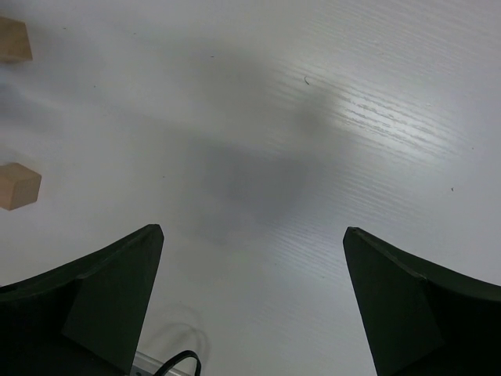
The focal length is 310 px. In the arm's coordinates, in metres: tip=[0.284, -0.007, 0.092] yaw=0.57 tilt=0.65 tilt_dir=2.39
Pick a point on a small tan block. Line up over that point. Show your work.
Small tan block: pixel (19, 182)
Spot straight below the gripper: (276, 188)
Offset right in the image: about -0.229 m
Offset up in the image: about 0.003 m
Image right, in the arm's axes = (cos(yaw), sin(yaw)) = (cos(0.57), sin(0.57)) = (0.842, 0.540)
Image up, in the arm's axes = (-sin(yaw), cos(yaw)) = (-0.540, 0.842)
Move = offset right * image right + offset up * image up = -0.229 * (0.842, 0.540) + 0.003 * (-0.540, 0.842) = (-0.194, -0.121) m
Target = tip + move = (0.284, -0.007) + (-0.194, -0.121) = (0.090, -0.128) m
Distance to move = sqrt((-0.194)^2 + (-0.121)^2) = 0.229 m
Lined up before moving (within 0.02 m)? 0.229 >= 0.02, so no
